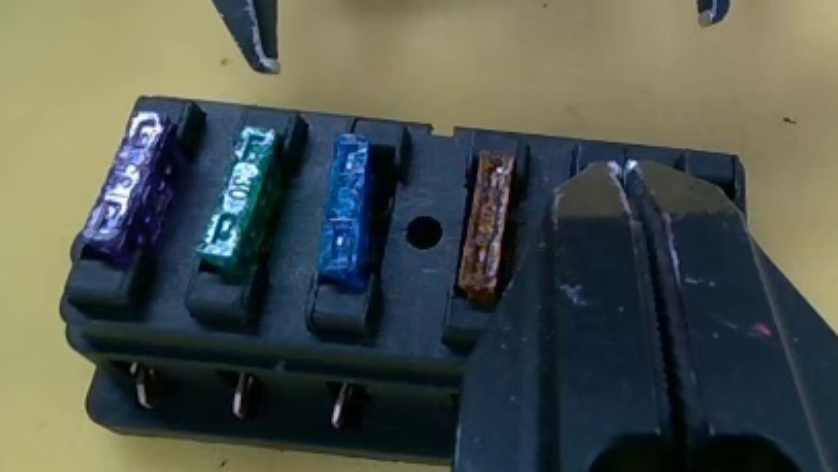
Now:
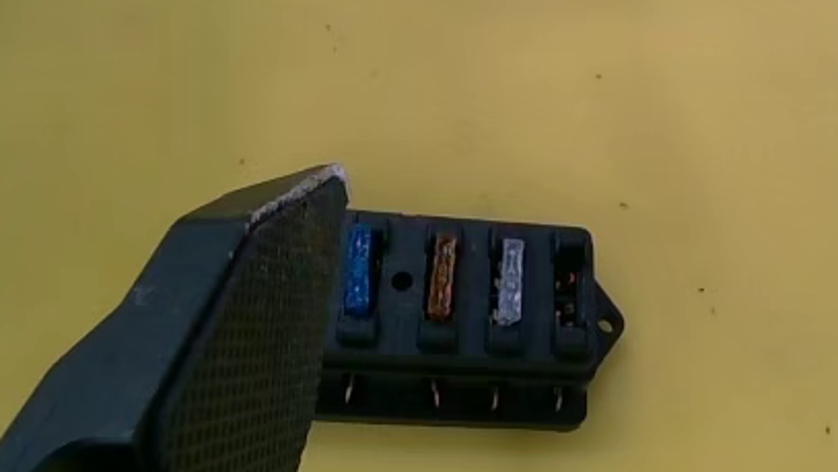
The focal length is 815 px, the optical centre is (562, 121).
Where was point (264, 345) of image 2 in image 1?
on the gripper
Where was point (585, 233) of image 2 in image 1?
[735, 163]
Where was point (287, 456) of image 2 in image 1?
on the gripper
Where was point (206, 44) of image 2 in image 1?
out of view
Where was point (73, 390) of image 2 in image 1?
on the gripper
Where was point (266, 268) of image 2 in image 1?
on the gripper
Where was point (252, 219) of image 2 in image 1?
on the gripper
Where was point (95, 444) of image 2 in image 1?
on the gripper
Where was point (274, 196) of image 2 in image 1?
on the gripper
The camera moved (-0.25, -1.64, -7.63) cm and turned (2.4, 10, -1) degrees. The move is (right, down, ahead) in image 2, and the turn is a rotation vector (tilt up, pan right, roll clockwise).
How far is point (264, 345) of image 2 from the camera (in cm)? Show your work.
Same point in image 1: it moves with the camera, so can't triangulate
Depth ~ 7.5 cm
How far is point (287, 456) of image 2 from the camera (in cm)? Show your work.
Same point in image 1: it moves with the camera, so can't triangulate
Depth ~ 8.1 cm
